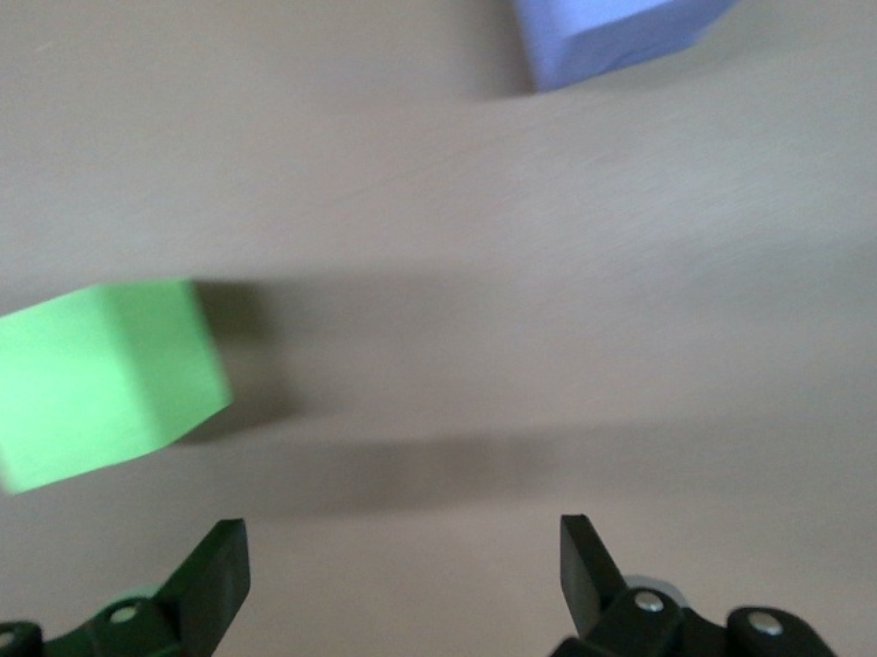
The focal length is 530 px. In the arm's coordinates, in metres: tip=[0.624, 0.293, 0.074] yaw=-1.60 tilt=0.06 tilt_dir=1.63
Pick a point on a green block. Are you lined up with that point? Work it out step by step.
Green block: pixel (111, 370)
Going straight down, the gripper lands at: (425, 441)
Gap right in the picture ≈ -0.098 m
Gap up in the picture ≈ 0.047 m
Picture right, in the arm's axes = (cos(yaw), sin(yaw)) = (cos(-1.60), sin(-1.60)) = (-0.029, -1.000)
Picture up, in the arm's axes = (-sin(yaw), cos(yaw)) = (1.000, -0.029)
Move = gap right × picture right + gap up × picture up = -0.098 × (-0.029, -1.000) + 0.047 × (1.000, -0.029) = (0.050, 0.097) m
New position = tip + move = (0.624, 0.293) + (0.050, 0.097) = (0.674, 0.390) m
Length of the move = √(0.050² + 0.097²) = 0.109 m
Lined up (within 0.02 m)? 0.109 ≥ 0.02, so no
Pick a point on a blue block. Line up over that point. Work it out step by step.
Blue block: pixel (577, 40)
Going straight down, the gripper lands at: (425, 441)
Gap right in the picture ≈ 0.056 m
Gap up in the picture ≈ 0.152 m
Picture right, in the arm's axes = (cos(yaw), sin(yaw)) = (cos(-1.60), sin(-1.60)) = (-0.029, -1.000)
Picture up, in the arm's axes = (-sin(yaw), cos(yaw)) = (1.000, -0.029)
Move = gap right × picture right + gap up × picture up = 0.056 × (-0.029, -1.000) + 0.152 × (1.000, -0.029) = (0.150, -0.060) m
New position = tip + move = (0.624, 0.293) + (0.150, -0.060) = (0.774, 0.233) m
Length of the move = √(0.150² + (-0.060)²) = 0.162 m
Lined up already (within 0.02 m)? 0.162 ≥ 0.02, so no
